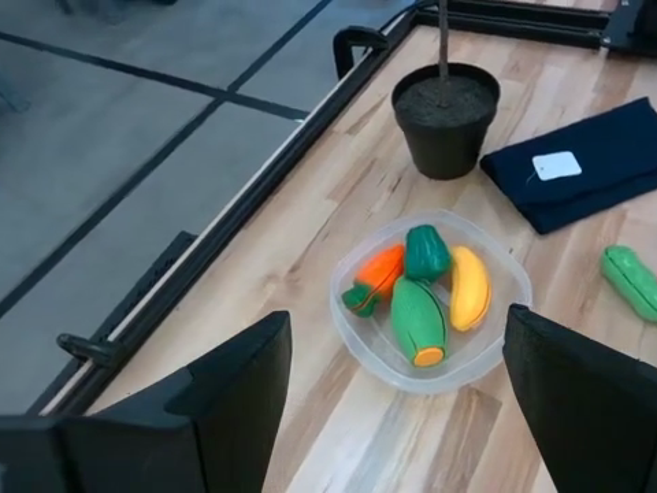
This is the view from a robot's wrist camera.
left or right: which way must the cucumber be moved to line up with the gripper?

Left

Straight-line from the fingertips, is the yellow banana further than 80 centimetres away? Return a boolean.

False

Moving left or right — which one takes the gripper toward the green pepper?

Right

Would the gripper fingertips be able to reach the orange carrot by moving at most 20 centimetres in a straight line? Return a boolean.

False

